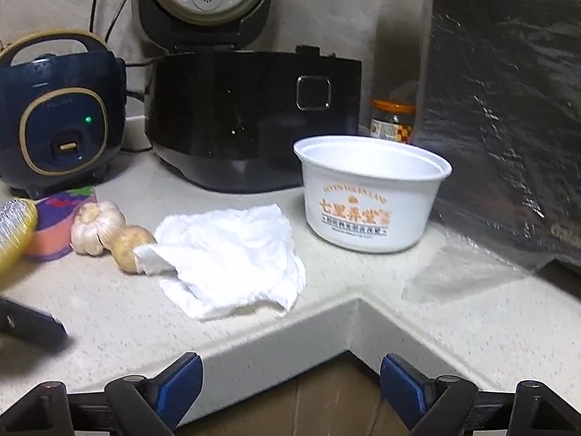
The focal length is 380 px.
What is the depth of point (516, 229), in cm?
30.7
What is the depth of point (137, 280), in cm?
27.4
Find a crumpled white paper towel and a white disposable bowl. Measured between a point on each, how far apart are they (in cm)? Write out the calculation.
Crumpled white paper towel: at (235, 260), depth ≈ 26.7 cm
White disposable bowl: at (369, 199), depth ≈ 29.0 cm
Difference across the image ≈ 11.2 cm
Depth difference = 29.0 − 26.7 = 2.3 cm
Total distance = √(difference across the image² + depth difference²) = √(11.2² + 2.3²) = 11.4 cm
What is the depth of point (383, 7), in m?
0.488
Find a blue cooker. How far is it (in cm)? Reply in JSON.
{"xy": [55, 115], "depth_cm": 35.8}
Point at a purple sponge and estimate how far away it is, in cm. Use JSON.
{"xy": [57, 222], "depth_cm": 28.2}
